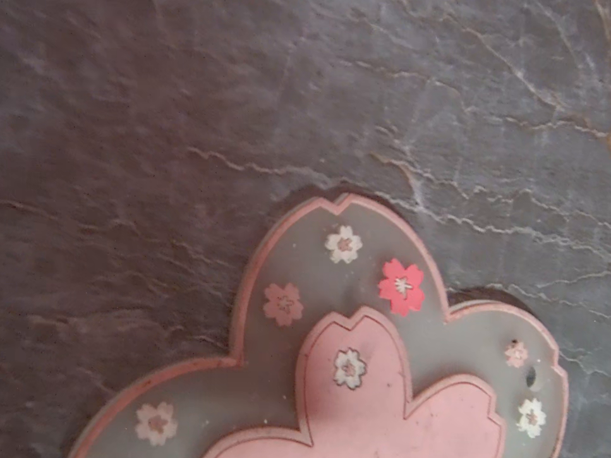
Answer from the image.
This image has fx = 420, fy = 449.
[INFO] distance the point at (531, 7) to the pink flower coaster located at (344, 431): 13.9 centimeters.
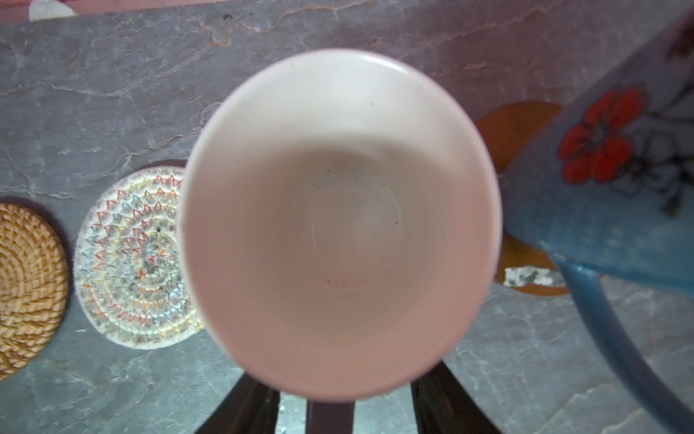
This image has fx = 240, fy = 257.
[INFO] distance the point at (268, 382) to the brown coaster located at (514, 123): 17.6 centimeters.
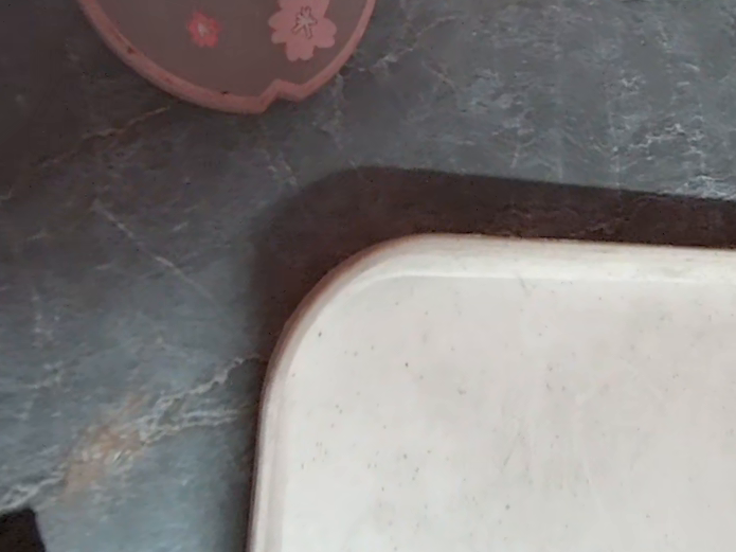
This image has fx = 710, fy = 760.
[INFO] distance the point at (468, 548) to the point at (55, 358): 10.0 centimeters.
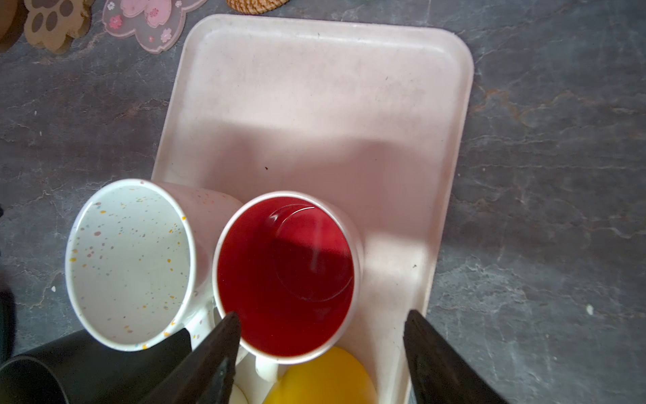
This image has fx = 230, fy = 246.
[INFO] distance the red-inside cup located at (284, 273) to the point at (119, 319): 11.0 centimeters.
